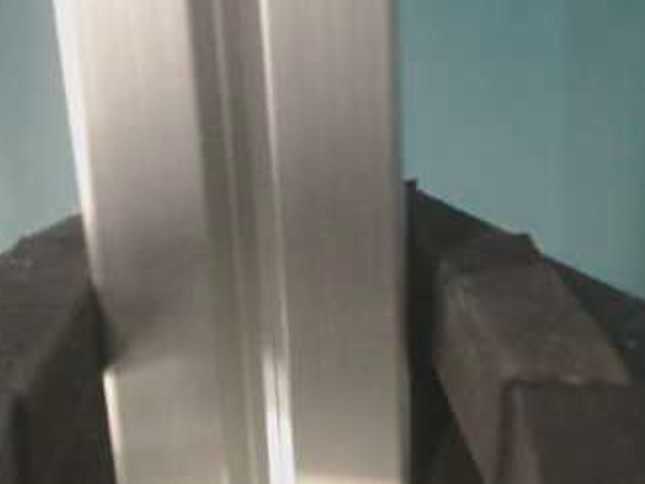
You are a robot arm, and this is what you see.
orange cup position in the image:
Not in view
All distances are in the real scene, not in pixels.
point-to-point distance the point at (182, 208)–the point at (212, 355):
1.5 cm
